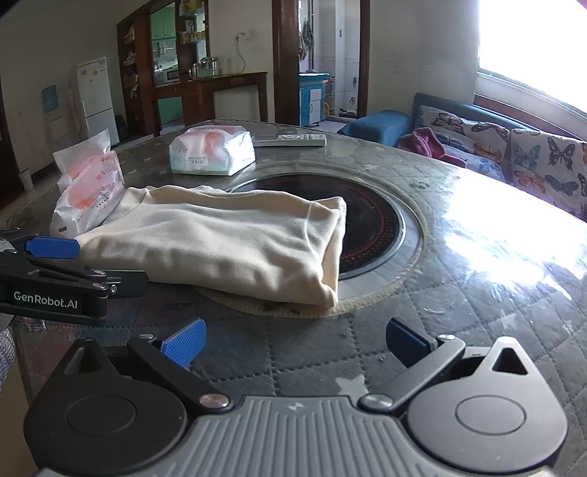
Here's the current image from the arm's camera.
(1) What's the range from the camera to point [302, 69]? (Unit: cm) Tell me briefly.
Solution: Close to 325.3 cm.
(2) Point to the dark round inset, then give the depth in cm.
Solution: [374, 221], 31.3 cm
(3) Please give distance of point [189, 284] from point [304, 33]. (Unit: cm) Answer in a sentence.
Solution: They're about 394.7 cm apart.
